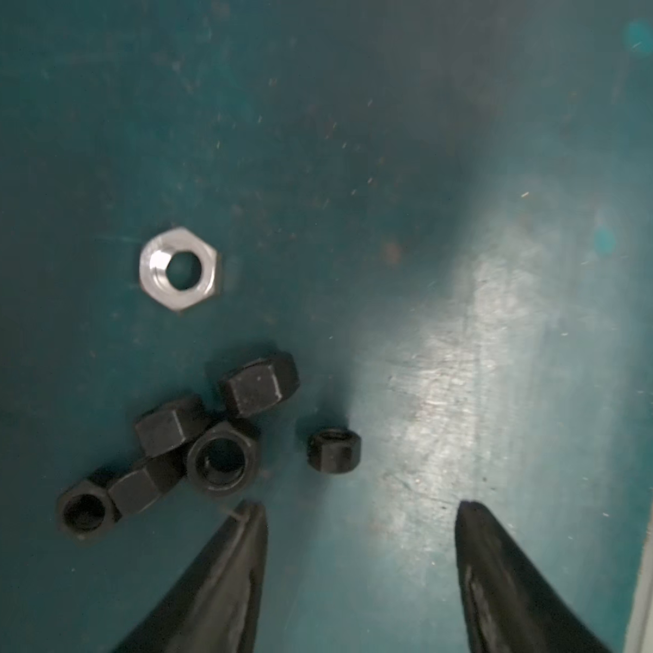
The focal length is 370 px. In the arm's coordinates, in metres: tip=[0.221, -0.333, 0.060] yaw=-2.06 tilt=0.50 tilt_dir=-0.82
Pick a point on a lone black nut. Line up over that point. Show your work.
Lone black nut: pixel (333, 450)
Going straight down, the gripper lands at: (346, 471)
Offset right in the picture: about -0.004 m
Offset up in the picture: about 0.007 m
Picture right, in the arm's axes = (cos(yaw), sin(yaw)) = (cos(-2.06), sin(-2.06)) = (-0.470, -0.883)
Picture up, in the arm's axes = (-sin(yaw), cos(yaw)) = (0.883, -0.470)
Move = offset right * picture right + offset up * picture up = -0.004 * (-0.470, -0.883) + 0.007 * (0.883, -0.470) = (0.008, 0.000) m
Goal = tip + move = (0.221, -0.333) + (0.008, 0.000) = (0.229, -0.333) m
Length of the move = sqrt(0.008^2 + 0.000^2) = 0.008 m
Lined up already (within 0.02 m)? 0.008 < 0.02, so yes
